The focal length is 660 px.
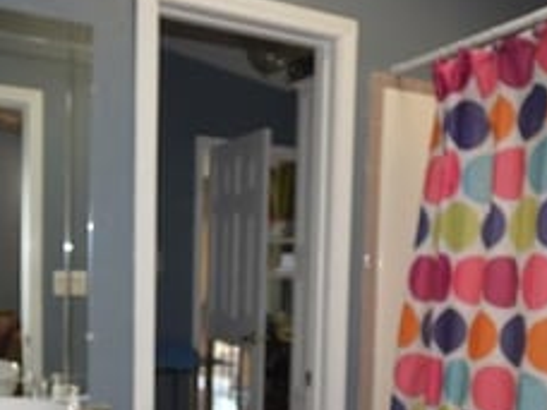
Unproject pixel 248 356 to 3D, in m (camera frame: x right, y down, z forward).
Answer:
(-0.15, 0.87, 3.68)

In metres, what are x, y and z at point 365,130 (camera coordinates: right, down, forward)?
(0.30, -0.23, 2.34)

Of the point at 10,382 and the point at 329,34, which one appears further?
the point at 329,34

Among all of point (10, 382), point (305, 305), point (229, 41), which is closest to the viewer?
point (10, 382)

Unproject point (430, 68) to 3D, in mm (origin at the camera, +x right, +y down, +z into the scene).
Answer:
(540, -456, 2483)

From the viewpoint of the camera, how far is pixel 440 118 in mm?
2185

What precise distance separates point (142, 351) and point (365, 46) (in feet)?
4.16

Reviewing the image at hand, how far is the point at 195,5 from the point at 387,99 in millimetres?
727

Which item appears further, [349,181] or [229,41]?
[229,41]

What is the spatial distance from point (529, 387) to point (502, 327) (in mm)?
187

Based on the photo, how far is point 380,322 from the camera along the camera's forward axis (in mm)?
2281

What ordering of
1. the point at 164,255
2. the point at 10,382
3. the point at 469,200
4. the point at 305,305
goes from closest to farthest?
1. the point at 10,382
2. the point at 469,200
3. the point at 305,305
4. the point at 164,255

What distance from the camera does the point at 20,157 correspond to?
183cm

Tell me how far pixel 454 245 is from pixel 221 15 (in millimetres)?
986

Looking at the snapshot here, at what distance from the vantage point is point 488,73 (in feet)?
6.81

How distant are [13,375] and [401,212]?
1387 mm

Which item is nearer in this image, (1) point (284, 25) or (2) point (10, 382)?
(2) point (10, 382)

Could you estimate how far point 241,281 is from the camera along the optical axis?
382 cm

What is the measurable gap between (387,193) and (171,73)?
235cm

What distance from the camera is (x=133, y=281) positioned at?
187cm

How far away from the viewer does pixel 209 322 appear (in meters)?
4.10

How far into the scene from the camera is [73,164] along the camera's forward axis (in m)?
1.85

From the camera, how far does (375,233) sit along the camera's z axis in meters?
2.30
